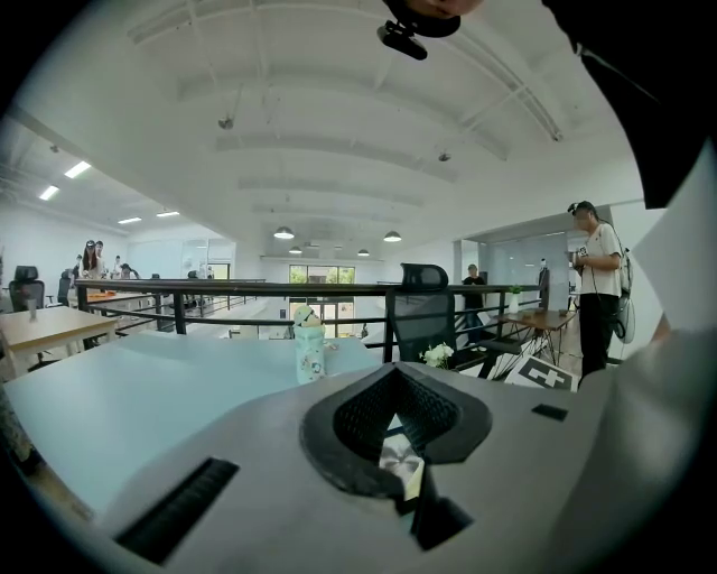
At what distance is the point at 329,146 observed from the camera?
2811 mm

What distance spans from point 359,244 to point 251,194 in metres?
4.192

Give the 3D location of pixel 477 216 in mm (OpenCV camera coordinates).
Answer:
(2951, -1546, 3363)

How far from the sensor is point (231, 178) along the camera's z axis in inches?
127.65

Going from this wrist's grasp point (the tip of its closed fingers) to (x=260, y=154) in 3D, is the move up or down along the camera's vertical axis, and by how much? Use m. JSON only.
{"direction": "up", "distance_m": 2.716}

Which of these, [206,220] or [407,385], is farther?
[206,220]

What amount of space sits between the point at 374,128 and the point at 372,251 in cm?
451.8

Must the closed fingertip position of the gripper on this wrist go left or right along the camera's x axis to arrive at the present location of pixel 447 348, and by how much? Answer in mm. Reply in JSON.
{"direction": "right", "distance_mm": 505}

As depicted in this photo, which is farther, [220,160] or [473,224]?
[473,224]

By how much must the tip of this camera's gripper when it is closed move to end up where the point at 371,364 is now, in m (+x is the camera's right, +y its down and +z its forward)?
(0.052, 0.246, 0.453)

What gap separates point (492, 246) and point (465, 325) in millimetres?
2690

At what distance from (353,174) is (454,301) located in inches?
155.09

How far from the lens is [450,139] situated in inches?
94.19

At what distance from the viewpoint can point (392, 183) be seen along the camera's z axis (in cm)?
403.0

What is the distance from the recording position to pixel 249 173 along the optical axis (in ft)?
10.633

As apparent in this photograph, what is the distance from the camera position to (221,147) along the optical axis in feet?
7.324

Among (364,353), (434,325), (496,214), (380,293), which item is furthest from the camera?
(496,214)

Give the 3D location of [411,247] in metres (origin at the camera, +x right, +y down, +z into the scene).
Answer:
(2.037, -1.222, 5.769)

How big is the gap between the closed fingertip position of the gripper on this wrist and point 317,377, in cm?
36.8

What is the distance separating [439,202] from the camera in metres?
4.430

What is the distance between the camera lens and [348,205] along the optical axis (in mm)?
4956

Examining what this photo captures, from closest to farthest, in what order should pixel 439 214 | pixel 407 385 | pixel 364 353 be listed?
pixel 407 385
pixel 364 353
pixel 439 214

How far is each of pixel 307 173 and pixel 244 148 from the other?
5.082ft

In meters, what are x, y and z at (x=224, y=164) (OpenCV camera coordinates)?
(-2.895, -2.613, 2.726)

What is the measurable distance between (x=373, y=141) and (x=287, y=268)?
16.289ft

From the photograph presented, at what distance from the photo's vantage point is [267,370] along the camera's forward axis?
0.469m

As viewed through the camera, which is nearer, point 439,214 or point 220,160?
point 220,160
